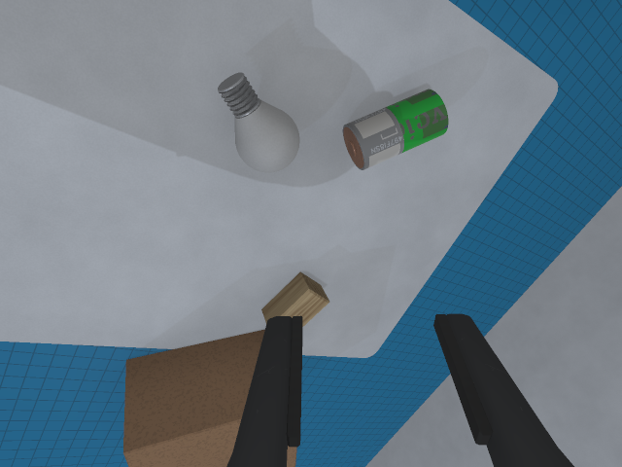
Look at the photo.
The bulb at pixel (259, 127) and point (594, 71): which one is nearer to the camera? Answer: bulb at pixel (259, 127)
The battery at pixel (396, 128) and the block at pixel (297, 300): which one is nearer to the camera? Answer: battery
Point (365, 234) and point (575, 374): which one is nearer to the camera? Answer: point (365, 234)
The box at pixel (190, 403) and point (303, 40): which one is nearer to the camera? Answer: point (303, 40)
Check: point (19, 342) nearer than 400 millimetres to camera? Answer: Yes.
